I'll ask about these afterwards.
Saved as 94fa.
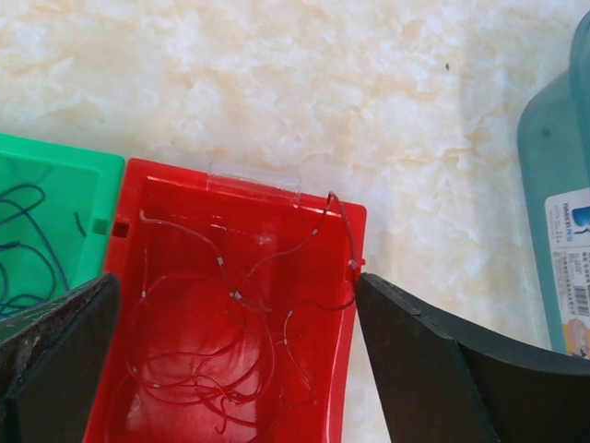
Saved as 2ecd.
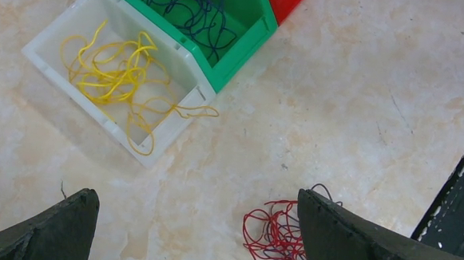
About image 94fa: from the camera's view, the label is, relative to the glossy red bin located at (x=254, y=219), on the right.
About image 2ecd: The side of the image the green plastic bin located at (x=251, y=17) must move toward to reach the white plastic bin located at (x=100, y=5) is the left.
